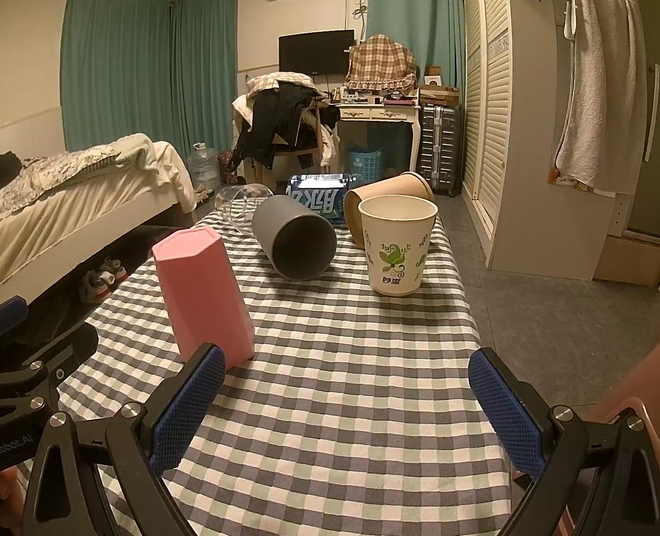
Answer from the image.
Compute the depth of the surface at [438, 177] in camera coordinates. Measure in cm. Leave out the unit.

219.1

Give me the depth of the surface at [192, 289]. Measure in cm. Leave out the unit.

18.0

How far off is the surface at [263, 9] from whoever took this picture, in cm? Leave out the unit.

219.3

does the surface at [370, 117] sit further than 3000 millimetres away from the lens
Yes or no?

No

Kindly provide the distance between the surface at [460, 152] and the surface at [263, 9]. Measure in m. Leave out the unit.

2.477

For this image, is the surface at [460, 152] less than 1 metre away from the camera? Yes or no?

No

